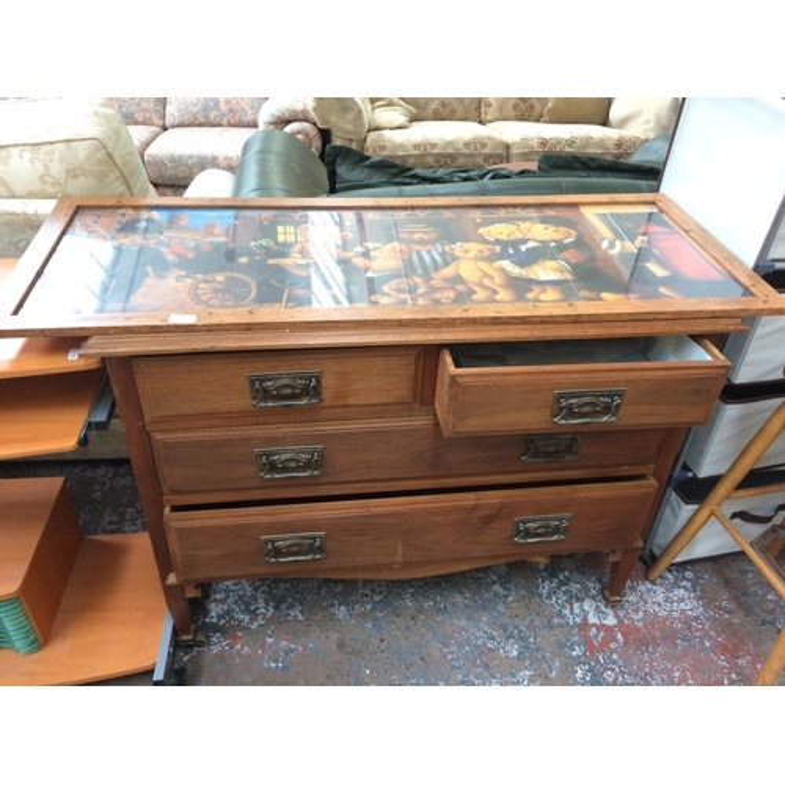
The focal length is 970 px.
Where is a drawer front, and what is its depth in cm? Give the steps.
Pixel: (383, 459)
Endpoints: (157, 459), (657, 449)
Size in the image = sqrt((657 - 157)^2 + (459 - 449)^2) = 500 px
True size: about 96.0 cm
Distance from the camera = focal length * true size / size in the image = 970 * 96.0 / 500 = 186.2 cm
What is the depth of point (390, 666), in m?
2.12
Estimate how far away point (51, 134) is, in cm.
214.5
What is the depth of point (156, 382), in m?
1.69
